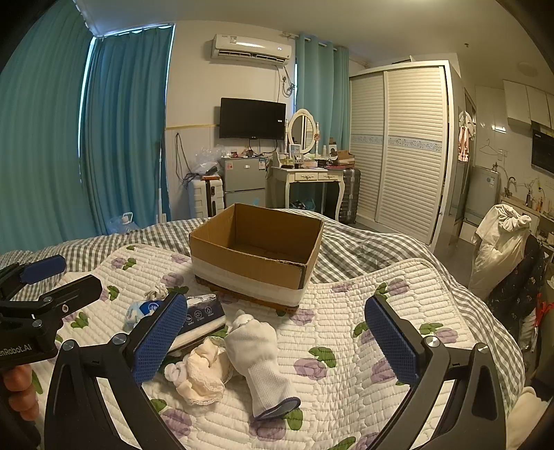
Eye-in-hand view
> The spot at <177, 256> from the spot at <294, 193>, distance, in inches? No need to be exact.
80
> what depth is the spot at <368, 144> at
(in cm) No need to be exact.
231
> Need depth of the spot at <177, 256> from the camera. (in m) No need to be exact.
0.46
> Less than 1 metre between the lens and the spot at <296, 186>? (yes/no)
no
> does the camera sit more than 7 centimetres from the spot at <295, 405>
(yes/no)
yes
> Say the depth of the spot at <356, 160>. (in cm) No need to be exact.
257
